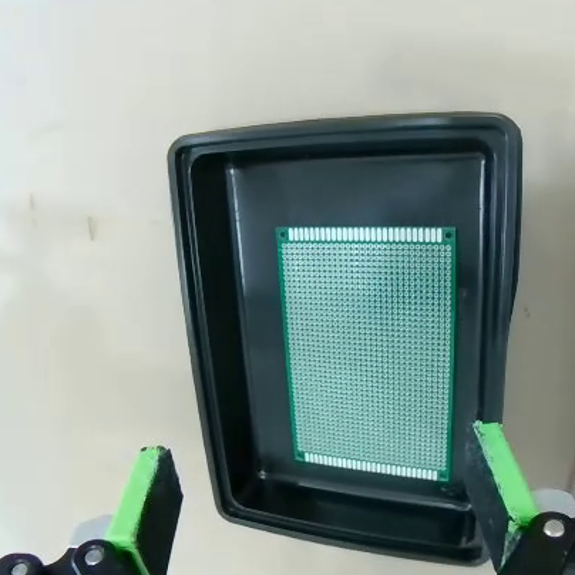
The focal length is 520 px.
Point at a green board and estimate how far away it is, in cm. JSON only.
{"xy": [369, 293], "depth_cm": 21.9}
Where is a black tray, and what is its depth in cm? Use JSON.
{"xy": [433, 170], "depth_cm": 19.5}
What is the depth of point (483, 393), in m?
0.21
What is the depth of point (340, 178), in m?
0.21
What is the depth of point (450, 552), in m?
0.21
